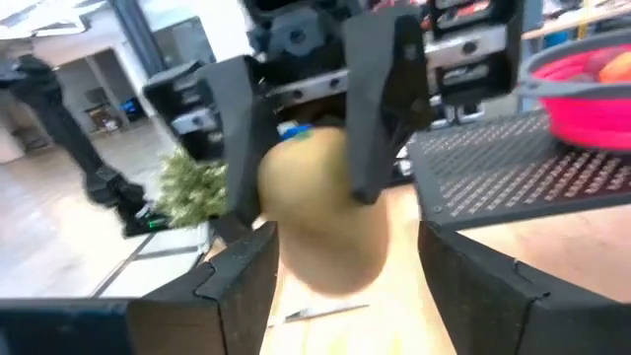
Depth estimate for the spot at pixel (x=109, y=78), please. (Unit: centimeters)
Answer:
Around 468.8 cm.
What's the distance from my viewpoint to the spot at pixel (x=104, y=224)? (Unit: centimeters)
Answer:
315.1 cm, roughly.
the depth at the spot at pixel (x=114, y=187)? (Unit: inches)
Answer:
The camera is 27.4 in from the spot at pixel (x=114, y=187).
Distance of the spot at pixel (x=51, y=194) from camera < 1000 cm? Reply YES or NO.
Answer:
YES
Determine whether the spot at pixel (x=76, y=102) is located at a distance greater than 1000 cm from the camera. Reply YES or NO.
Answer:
NO
